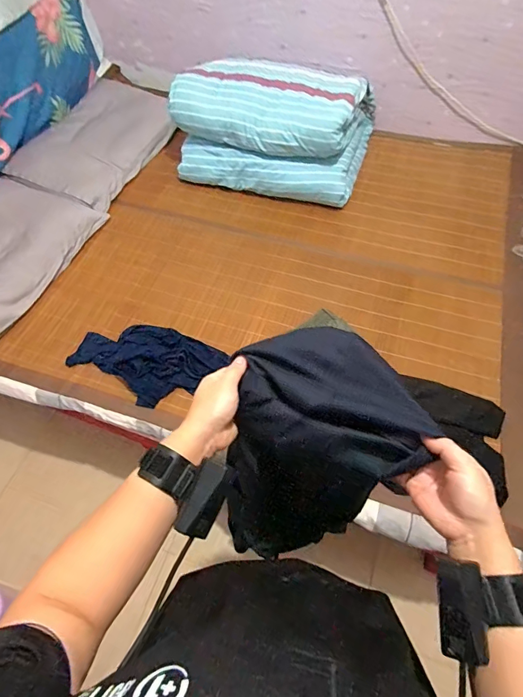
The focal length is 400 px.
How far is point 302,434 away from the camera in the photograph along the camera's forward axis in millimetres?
419

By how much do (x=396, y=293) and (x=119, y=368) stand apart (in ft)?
2.782

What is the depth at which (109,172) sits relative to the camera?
1.512m

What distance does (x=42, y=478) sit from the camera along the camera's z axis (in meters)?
1.391

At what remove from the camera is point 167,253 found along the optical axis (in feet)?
4.327

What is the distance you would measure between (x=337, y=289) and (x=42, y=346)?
0.896 metres

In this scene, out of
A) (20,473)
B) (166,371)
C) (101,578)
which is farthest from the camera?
(20,473)

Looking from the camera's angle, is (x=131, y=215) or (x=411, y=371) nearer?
(x=411, y=371)

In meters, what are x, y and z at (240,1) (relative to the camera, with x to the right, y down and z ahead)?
(-0.076, -1.251, 1.428)

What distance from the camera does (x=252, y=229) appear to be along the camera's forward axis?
136.1 cm

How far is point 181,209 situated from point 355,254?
63.7 centimetres

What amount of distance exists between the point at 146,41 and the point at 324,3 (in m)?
0.793

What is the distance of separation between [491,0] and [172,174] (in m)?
1.189

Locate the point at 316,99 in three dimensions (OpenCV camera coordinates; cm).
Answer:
(17.8, -80.1, 127.3)

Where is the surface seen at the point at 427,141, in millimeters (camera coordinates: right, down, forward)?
(683, -853, 1629)

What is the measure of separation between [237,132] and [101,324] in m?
0.789

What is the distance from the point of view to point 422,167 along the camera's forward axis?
1.555 metres

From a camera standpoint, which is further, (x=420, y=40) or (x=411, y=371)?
(x=420, y=40)

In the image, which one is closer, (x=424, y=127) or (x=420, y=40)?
(x=420, y=40)

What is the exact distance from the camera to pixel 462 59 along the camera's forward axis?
140.7cm

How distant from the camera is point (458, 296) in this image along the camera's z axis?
1224 mm

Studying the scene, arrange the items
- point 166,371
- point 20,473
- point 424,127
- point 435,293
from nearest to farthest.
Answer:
point 166,371 → point 435,293 → point 20,473 → point 424,127

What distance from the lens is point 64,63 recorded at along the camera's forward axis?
1620 millimetres
